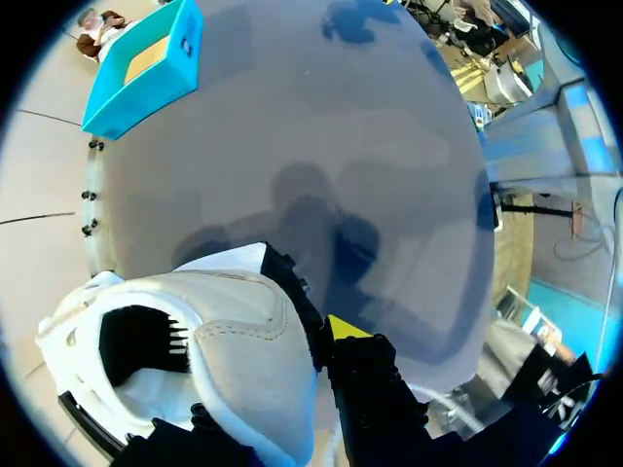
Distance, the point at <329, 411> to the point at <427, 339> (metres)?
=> 0.336 m
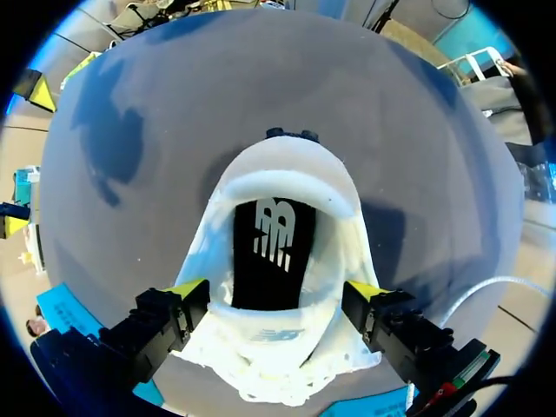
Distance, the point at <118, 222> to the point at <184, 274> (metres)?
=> 0.187 m
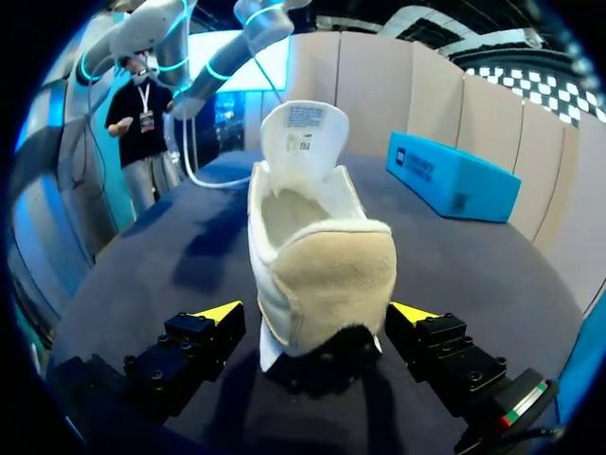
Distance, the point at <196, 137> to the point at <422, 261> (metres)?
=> 2.085 m
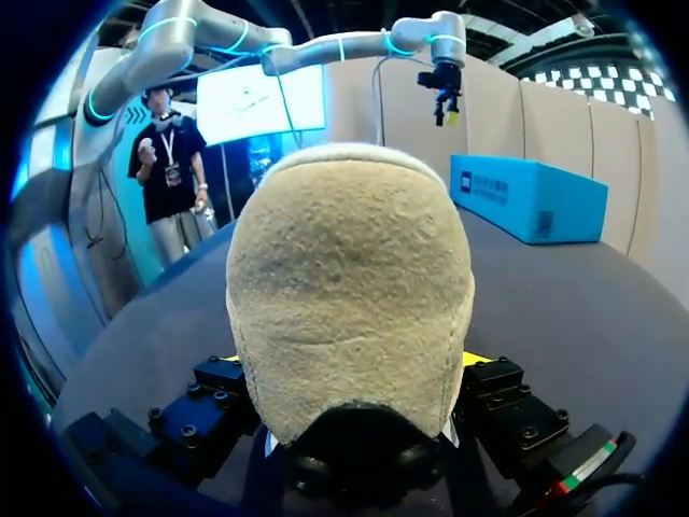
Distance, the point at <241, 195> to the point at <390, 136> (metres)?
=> 1.414 m
